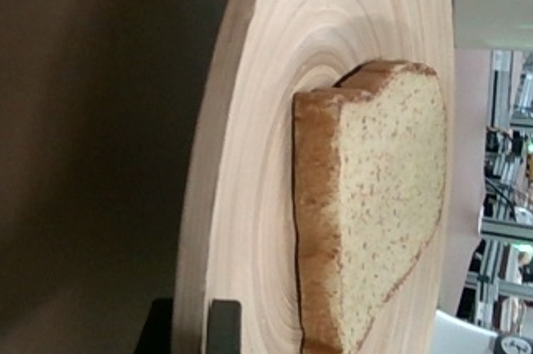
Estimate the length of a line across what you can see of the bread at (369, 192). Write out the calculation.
Real size ≈ 11.3 cm
Opposite edges: (369, 63), (369, 330)
Size in pixels = 330 - 63 = 267 px
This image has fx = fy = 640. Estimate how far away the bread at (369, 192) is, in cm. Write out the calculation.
Distance = focal length * real size / size in pixels = 640 * 11.3 / 267 = 27.1 cm
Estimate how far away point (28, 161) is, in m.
0.18
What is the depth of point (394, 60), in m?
0.29
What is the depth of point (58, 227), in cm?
19.5
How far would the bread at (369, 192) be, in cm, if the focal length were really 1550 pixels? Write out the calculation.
Distance = focal length * real size / size in pixels = 1550 * 11.3 / 267 = 65.6 cm
